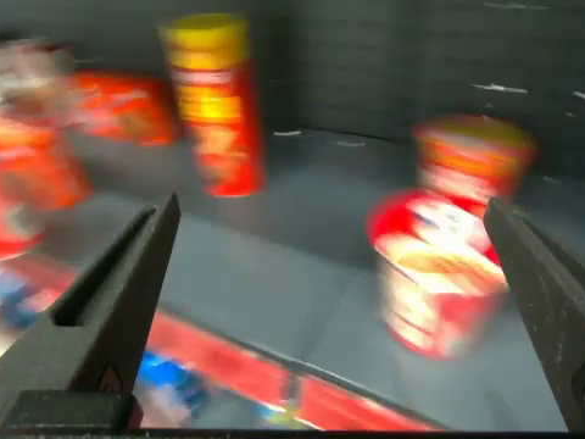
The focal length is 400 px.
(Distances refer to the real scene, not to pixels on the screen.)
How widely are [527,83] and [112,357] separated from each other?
450 millimetres

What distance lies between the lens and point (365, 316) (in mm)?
351

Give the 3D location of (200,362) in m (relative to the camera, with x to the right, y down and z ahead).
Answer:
(-0.085, 0.135, 0.373)

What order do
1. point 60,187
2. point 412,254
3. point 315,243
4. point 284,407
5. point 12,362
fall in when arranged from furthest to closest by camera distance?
point 60,187 > point 315,243 > point 284,407 > point 412,254 > point 12,362

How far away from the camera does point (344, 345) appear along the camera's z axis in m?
0.331

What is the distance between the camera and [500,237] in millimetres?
111

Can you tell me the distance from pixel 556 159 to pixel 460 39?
0.578 ft

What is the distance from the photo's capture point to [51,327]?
0.248 ft

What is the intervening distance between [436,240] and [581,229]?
0.201 m

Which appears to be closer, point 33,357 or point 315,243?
point 33,357

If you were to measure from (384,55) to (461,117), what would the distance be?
0.386 feet

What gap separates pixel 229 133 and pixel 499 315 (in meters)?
0.343

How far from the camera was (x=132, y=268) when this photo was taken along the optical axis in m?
0.092

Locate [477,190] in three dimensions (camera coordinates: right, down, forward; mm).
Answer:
(210, -32, 438)

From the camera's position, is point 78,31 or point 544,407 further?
point 78,31

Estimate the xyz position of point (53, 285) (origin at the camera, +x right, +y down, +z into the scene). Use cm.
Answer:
(-26.4, 7.4, 44.4)

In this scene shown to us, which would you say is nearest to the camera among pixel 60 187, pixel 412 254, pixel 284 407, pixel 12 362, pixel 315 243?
pixel 12 362

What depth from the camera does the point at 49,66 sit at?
2.225 feet

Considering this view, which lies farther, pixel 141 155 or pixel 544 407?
pixel 141 155

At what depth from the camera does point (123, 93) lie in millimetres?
609

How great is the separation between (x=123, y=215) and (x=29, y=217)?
0.393 feet

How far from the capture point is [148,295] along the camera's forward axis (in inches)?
3.93

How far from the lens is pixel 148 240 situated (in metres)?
0.102
